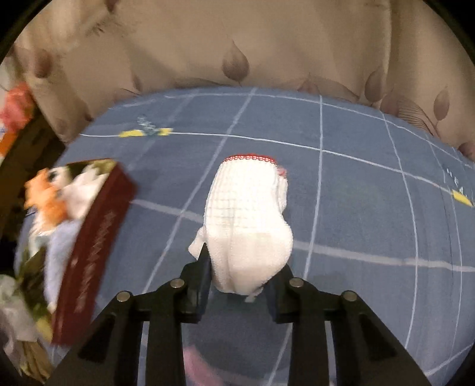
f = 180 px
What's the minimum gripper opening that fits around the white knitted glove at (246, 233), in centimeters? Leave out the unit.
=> 5.1
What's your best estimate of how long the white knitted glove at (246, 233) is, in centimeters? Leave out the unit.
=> 8.6
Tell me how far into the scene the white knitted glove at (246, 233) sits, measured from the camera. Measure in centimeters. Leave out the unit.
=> 9.2
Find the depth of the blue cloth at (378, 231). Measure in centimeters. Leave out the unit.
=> 13.9
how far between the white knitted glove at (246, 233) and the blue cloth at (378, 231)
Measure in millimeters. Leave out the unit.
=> 144
